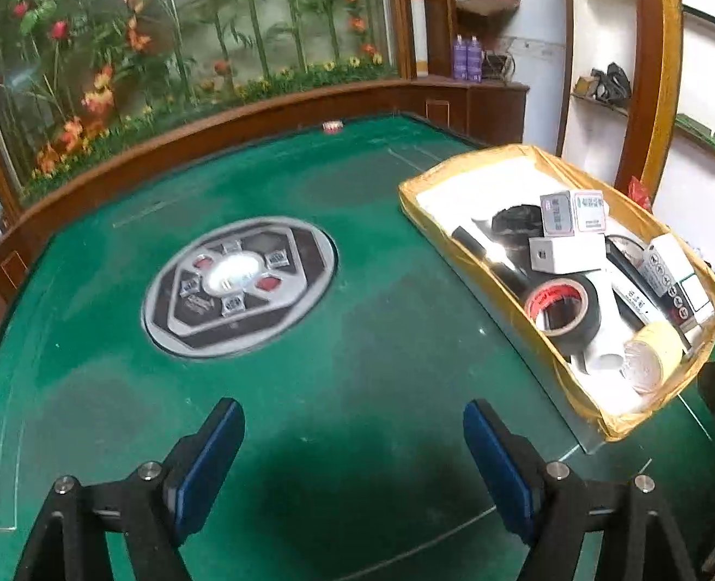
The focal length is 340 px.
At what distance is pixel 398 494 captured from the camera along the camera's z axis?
148 mm

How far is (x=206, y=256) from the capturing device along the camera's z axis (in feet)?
1.062

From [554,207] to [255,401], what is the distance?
0.245 metres

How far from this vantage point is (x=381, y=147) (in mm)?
512

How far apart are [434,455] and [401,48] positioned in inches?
59.84

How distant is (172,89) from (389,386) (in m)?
1.344

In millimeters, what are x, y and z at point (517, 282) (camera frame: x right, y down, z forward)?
(120, -7, 232)

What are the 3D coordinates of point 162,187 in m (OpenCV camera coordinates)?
(-0.355, -0.194, 0.520)

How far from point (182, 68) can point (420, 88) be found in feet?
3.218

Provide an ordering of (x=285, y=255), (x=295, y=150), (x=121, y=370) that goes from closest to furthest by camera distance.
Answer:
(x=121, y=370), (x=285, y=255), (x=295, y=150)

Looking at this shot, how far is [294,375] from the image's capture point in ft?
0.686

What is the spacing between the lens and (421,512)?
139 millimetres

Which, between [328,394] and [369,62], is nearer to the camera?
[328,394]

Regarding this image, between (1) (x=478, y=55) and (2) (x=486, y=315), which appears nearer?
(2) (x=486, y=315)

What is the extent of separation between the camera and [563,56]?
3.316 feet

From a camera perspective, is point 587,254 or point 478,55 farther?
point 478,55

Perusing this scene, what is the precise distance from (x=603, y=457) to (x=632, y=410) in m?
0.040

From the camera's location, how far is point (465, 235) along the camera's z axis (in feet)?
0.794

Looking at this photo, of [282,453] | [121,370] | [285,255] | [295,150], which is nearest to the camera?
[282,453]

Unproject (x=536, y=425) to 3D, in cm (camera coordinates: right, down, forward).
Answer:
(10.6, 7.8, 16.5)

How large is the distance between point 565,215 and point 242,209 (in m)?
0.350

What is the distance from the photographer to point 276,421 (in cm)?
18.5

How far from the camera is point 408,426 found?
0.177 meters
